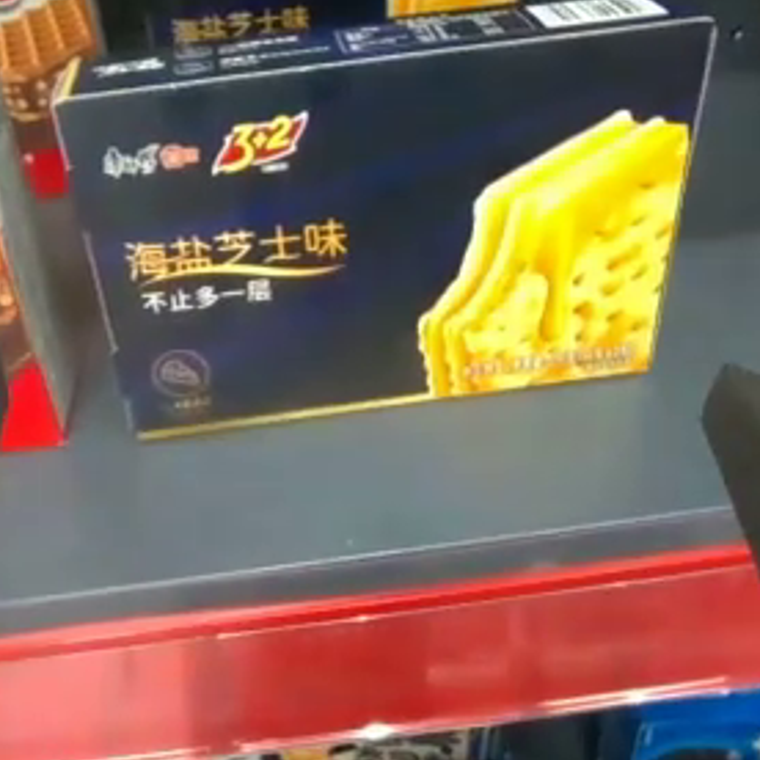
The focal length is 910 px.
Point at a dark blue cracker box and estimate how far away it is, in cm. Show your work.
Location: (397, 224)
Endpoints: (89, 254), (687, 174)
Size in pixels = √((687 − 89)² + (254 − 174)²) = 603 px
Physical size ≈ 14.8 cm
Distance from the camera = focal length × physical size / size in pixels = 910 × 14.8 / 603 = 22.3 cm
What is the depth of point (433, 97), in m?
0.206
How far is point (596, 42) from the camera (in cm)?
20.0
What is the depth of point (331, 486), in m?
0.234
